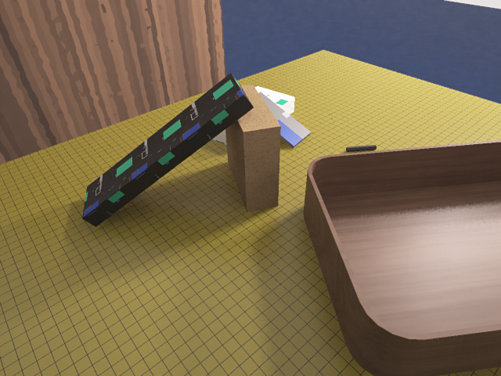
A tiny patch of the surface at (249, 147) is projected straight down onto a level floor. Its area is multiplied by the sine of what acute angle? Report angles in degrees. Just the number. 0
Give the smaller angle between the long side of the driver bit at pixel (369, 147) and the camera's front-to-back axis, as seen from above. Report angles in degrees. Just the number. 85
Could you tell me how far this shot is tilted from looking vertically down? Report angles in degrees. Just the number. 50
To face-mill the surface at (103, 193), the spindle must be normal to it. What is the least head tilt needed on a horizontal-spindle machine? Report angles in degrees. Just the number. 58
